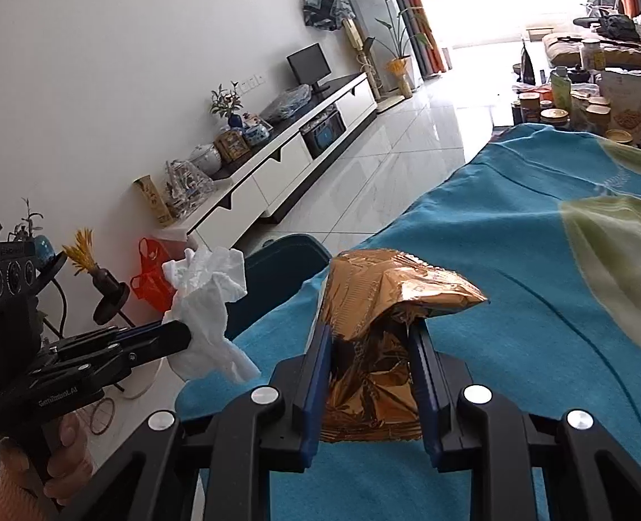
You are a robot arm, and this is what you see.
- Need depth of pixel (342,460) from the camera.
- 14.7 cm
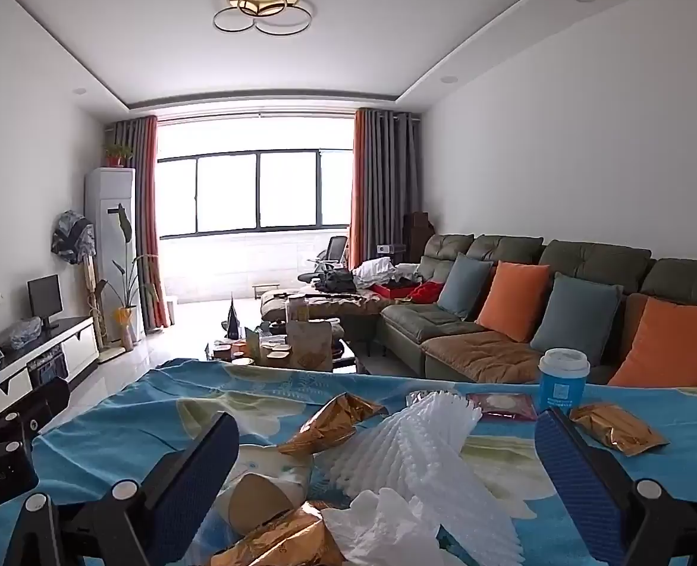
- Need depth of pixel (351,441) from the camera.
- 24.2 cm
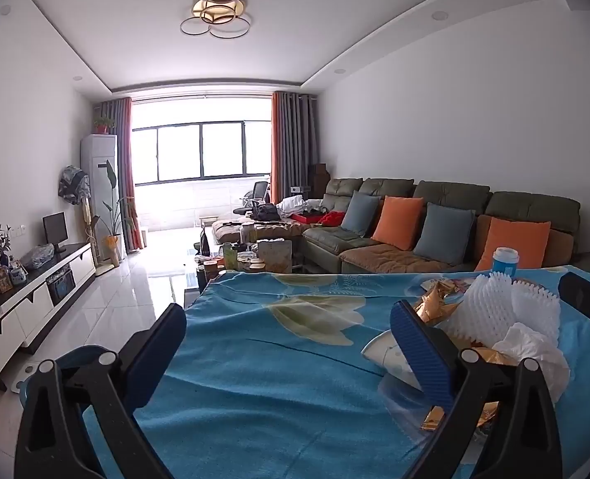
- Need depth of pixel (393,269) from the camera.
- 129.4 cm
